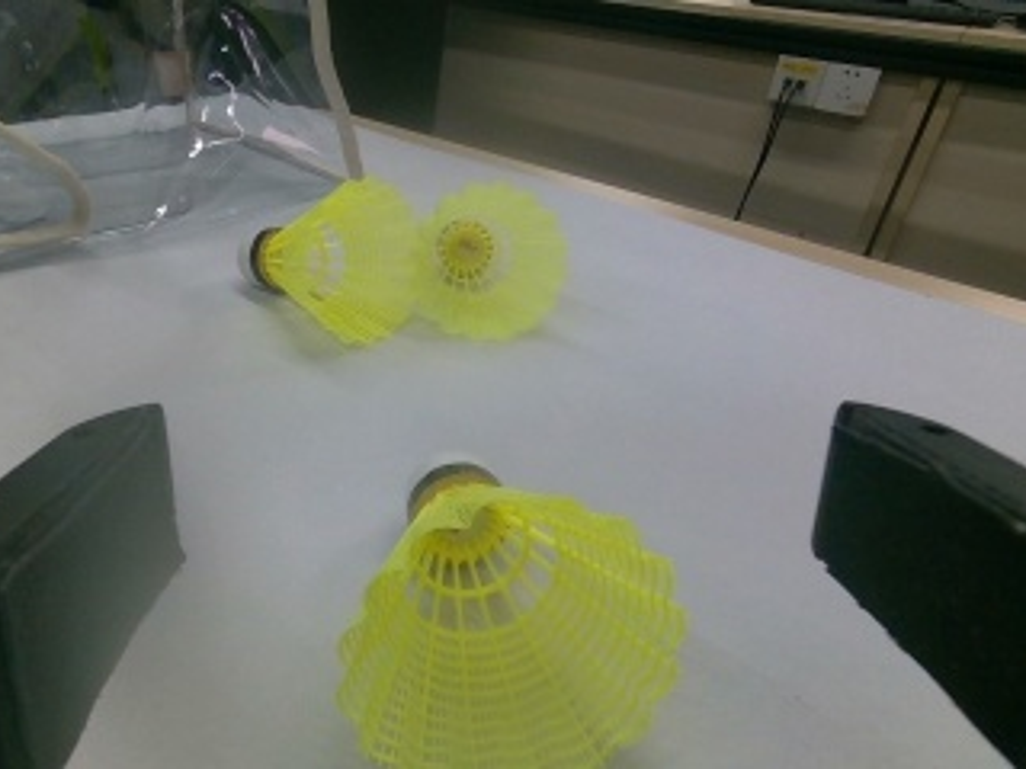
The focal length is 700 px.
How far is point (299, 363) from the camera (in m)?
0.267
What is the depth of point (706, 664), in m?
0.165
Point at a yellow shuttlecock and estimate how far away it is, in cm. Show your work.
Position in the image: (331, 261)
Edges: (309, 212), (383, 335)
Apparent size = √((383 − 309)² + (335 − 212)²) = 144 px
Actual size ≈ 5.8 cm
Depth = focal length × actual size ÷ apparent size = 700 × 5.8 ÷ 144 = 28.2 cm
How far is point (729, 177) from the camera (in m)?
1.394
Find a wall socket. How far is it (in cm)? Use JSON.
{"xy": [835, 91], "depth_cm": 120.9}
